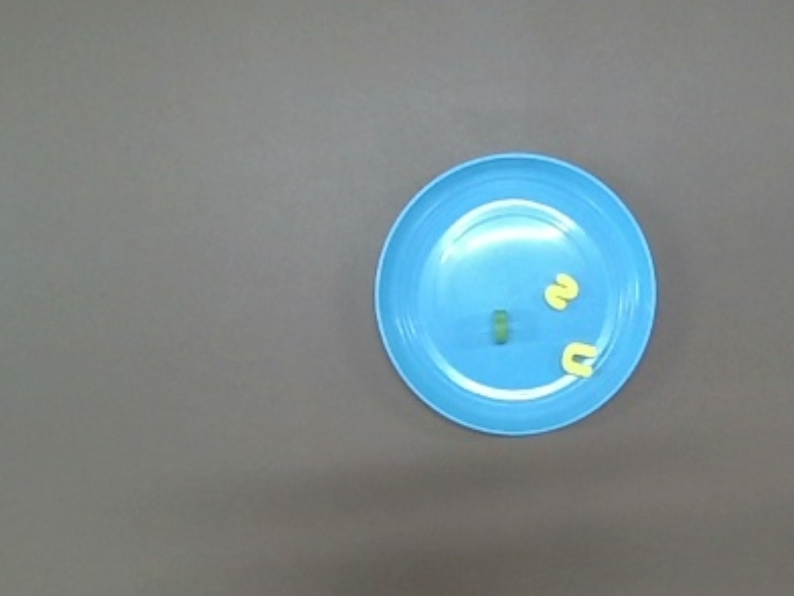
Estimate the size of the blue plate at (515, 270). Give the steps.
Real span ≈ 19.8 cm
Opposite edges: (375, 294), (655, 294)
Span in pixels = 655 - 375 = 280 px
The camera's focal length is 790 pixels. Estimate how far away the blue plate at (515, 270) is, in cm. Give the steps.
Distance = focal length * real span / span in pixels = 790 * 19.8 / 280 = 55.9 cm
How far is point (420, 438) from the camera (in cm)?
58.8
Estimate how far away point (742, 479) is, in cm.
60.0
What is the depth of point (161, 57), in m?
0.55
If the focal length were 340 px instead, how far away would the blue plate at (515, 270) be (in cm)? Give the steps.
Distance = focal length * real span / span in pixels = 340 * 19.8 / 280 = 24.0 cm
